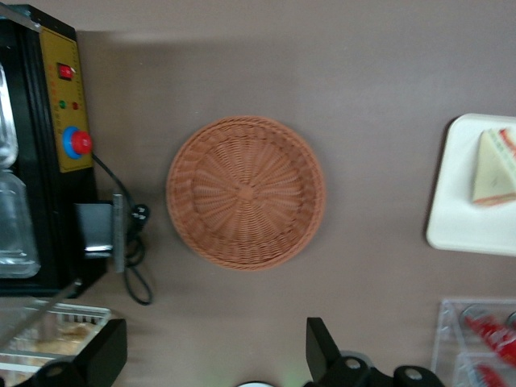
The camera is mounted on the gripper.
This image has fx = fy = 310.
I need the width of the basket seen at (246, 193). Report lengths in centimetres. 29.3 centimetres
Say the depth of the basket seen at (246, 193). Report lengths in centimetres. 61.7 centimetres
